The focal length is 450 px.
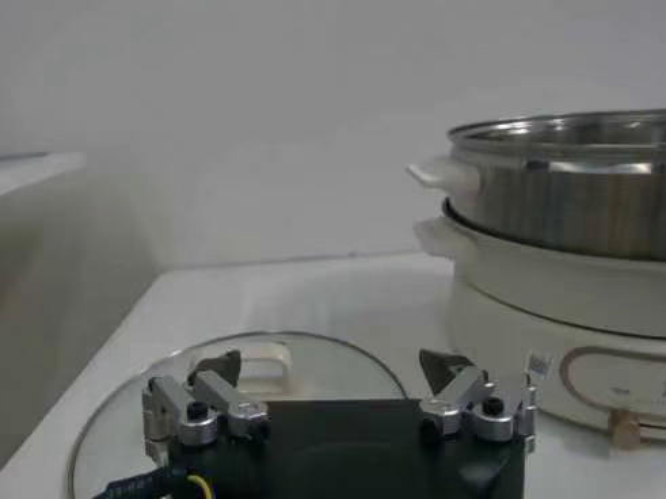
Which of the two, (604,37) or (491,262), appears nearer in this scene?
(491,262)

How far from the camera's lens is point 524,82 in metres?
0.680

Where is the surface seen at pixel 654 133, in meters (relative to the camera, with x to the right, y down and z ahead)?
(0.338, -0.122, 0.487)

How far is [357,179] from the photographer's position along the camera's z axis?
0.715m

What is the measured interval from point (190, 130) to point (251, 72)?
0.128 m

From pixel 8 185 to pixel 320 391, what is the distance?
37.2 cm

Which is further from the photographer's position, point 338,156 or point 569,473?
point 338,156

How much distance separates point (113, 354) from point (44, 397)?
0.473m

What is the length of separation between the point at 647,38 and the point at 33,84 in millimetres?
906

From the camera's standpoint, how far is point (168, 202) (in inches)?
27.87

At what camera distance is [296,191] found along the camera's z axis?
715mm

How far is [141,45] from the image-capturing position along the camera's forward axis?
2.065 ft

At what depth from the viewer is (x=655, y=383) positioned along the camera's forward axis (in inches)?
12.32

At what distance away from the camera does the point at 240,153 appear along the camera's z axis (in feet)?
2.262

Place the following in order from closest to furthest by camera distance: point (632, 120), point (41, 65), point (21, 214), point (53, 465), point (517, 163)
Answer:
point (517, 163), point (53, 465), point (632, 120), point (41, 65), point (21, 214)

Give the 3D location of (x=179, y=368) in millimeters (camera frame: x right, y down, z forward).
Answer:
(-164, 126, 463)

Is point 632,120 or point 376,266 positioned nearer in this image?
point 632,120

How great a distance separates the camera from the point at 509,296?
358mm

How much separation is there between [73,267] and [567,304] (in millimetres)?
735

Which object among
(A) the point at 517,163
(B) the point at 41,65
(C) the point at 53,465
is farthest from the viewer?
(B) the point at 41,65

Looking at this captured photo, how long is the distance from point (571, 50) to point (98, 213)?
0.770 m

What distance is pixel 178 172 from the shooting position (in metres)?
0.693

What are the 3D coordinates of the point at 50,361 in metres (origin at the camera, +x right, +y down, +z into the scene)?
(-0.525, 0.207, 0.791)
